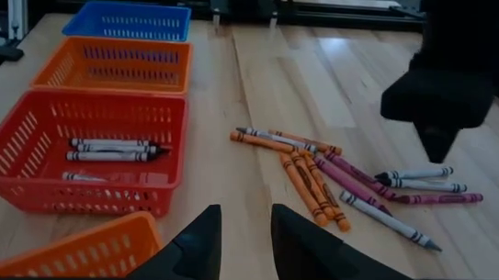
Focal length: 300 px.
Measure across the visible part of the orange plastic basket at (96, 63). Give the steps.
Actual span ≈ 15.3 cm
Edges: (48, 61), (188, 69)
Apparent span = √((188 - 48)² + (69 - 61)²) = 140 px
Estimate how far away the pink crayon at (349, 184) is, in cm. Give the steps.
Actual span ≈ 8.9 cm
Edges: (314, 158), (391, 216)
Apparent span = √((391 - 314)² + (216 - 158)²) = 96 px
Distance = focal length · actual span / apparent span = 300 · 8.9 / 96 = 27.8 cm
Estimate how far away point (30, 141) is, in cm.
27.2
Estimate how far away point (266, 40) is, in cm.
51.8
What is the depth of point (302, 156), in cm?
32.1
